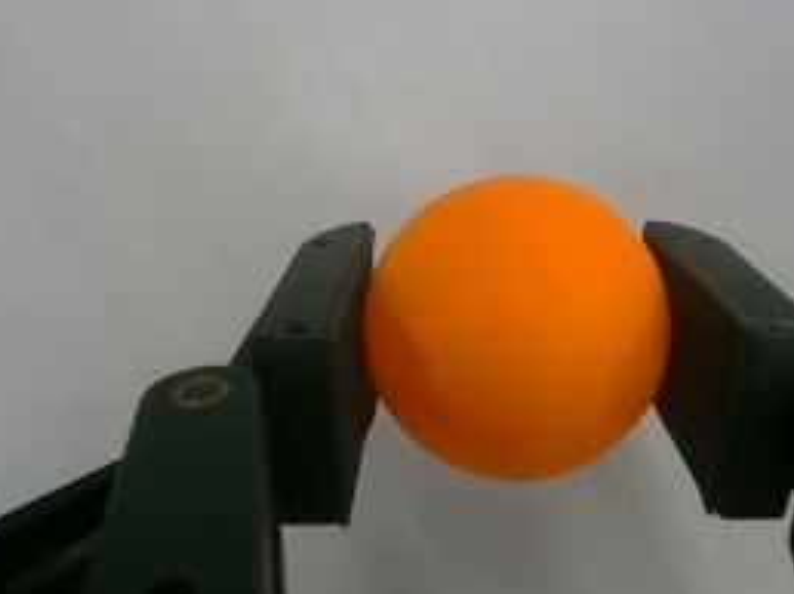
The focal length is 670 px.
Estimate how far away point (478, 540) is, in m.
0.142
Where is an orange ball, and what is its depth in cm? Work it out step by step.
Location: (518, 315)
Opposite edges: (410, 220), (623, 434)
Apparent span = sqrt((623 - 410)^2 + (434 - 220)^2) = 302 px
Actual span: about 4.2 cm
Distance = focal length * actual span / apparent span = 670 * 4.2 / 302 = 9.3 cm
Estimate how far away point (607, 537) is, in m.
0.140
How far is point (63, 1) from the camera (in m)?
0.162
